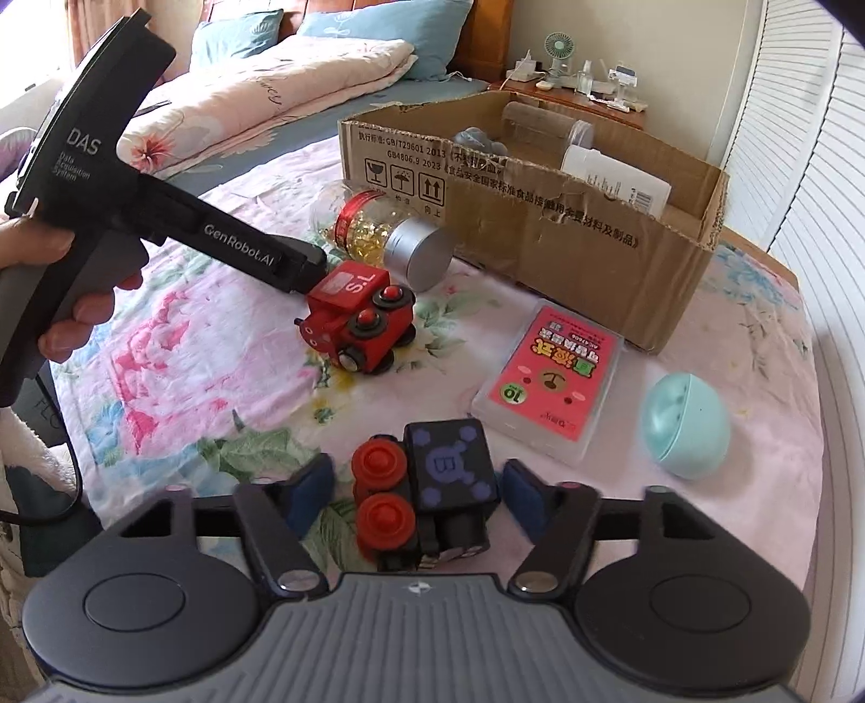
width of the red engine more than 1 inch? True or false? True
If the robot picked up the jar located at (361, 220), would it need to carry it left or right to reach the box located at (524, 220)? Right
Which direction, right or left, gets the red engine over to the box located at (524, 220)? Right
